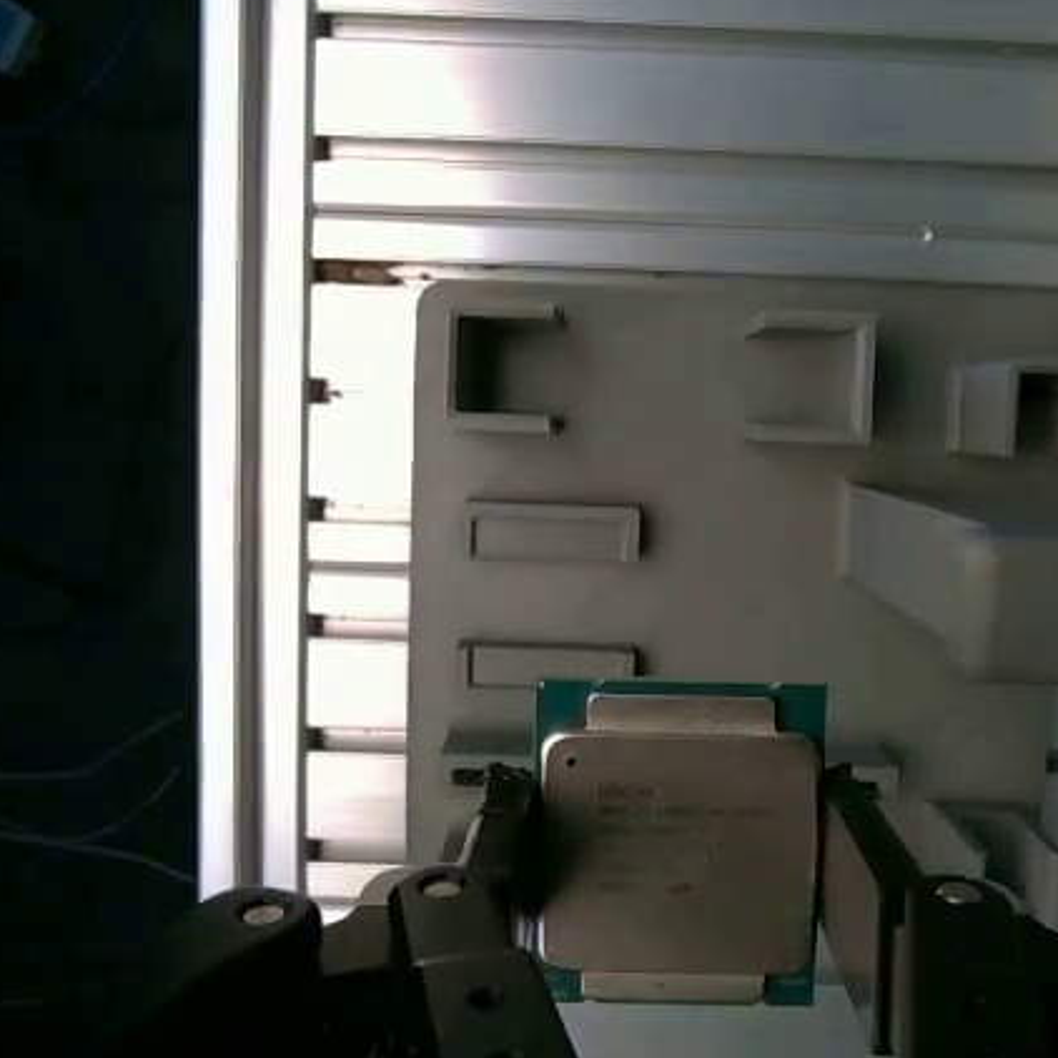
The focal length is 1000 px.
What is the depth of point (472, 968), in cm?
9.3
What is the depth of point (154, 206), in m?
1.13
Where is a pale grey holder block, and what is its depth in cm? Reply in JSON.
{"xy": [1016, 597], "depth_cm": 19.1}
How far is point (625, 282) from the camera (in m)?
0.33
